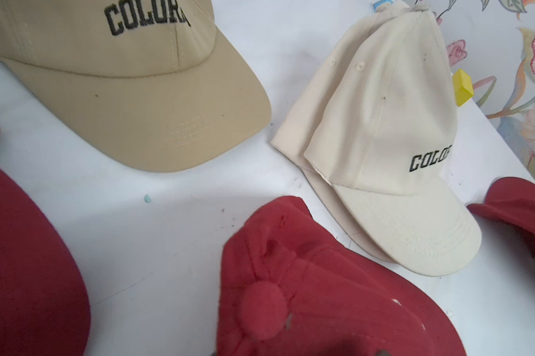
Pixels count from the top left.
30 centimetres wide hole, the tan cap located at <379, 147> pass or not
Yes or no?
yes

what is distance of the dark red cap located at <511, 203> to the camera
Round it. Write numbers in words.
thirty-five centimetres

